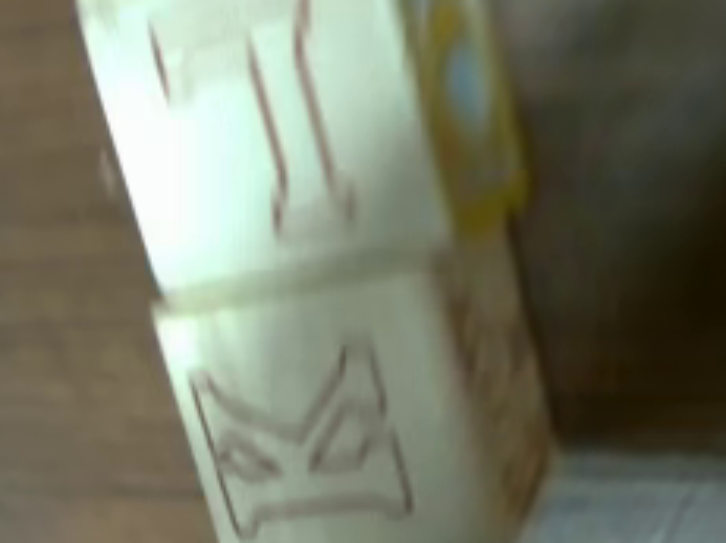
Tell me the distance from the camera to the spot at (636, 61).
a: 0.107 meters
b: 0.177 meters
a
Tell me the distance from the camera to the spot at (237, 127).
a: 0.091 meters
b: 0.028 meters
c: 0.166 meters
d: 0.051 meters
a
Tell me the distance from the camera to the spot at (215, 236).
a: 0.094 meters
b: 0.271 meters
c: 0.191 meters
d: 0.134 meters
a
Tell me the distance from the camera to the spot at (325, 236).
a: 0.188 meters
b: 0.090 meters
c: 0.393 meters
b
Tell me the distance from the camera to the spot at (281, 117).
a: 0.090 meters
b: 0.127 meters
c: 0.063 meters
a
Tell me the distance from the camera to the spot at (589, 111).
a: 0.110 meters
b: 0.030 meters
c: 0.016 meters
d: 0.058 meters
a
